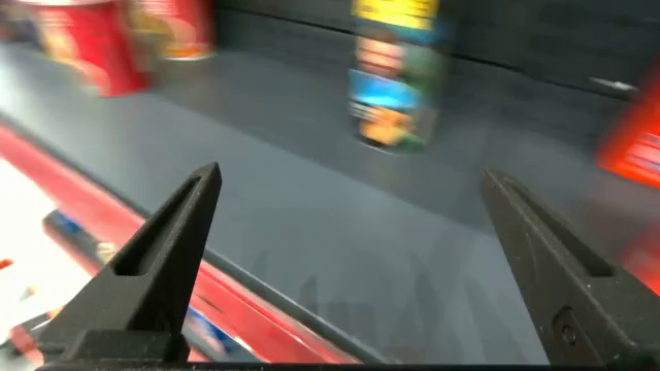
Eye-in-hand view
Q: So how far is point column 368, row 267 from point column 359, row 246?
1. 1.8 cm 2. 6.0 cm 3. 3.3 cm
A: 1
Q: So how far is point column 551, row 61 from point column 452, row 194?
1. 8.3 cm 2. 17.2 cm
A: 2
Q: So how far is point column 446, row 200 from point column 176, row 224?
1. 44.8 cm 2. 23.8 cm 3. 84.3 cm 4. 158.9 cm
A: 2
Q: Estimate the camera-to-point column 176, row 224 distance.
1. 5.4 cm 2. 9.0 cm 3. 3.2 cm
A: 2
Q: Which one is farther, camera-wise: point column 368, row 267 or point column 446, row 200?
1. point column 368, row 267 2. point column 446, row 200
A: 2
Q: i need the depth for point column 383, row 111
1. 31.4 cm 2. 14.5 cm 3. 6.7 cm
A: 1
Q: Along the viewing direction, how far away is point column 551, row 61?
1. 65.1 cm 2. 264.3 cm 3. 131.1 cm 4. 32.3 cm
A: 4
